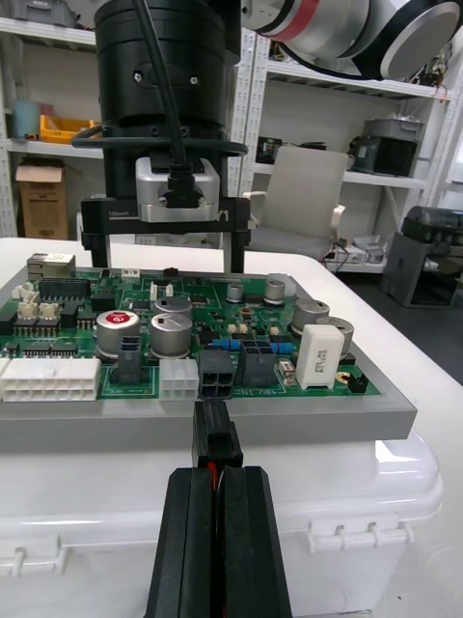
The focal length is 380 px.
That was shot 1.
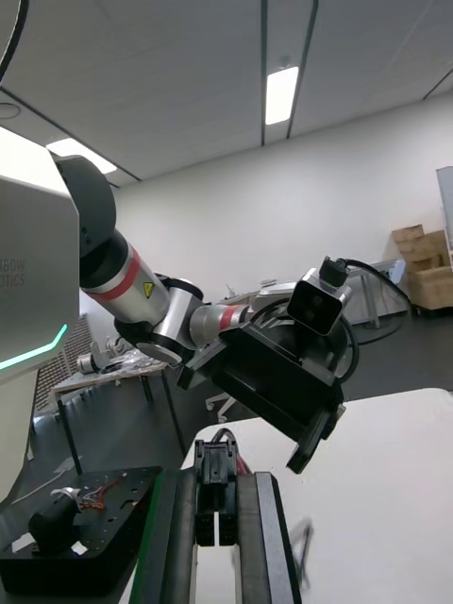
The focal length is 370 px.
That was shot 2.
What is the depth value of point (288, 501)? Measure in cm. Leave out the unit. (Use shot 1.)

15.5

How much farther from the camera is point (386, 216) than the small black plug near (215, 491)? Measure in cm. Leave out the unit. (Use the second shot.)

472.6

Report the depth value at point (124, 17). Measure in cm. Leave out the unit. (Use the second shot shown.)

228.4

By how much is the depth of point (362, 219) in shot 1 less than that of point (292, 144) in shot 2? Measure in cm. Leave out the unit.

173.9

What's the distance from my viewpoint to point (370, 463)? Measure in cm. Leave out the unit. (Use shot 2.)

77.4

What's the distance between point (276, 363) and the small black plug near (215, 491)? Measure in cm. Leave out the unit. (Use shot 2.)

21.8

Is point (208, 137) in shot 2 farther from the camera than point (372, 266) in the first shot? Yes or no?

yes

